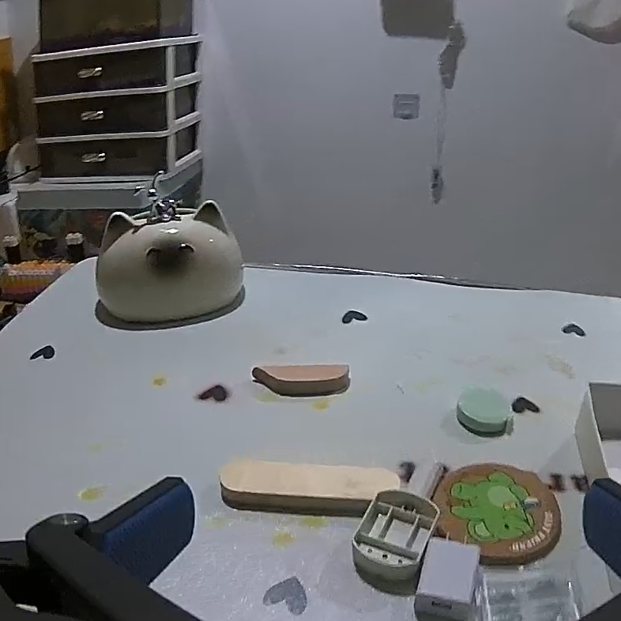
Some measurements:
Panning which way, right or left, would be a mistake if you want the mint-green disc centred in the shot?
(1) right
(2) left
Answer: 2
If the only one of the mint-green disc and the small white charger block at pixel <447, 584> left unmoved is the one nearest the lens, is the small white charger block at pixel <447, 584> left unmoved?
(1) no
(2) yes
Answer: 2
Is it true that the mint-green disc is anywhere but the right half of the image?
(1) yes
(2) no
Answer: 2
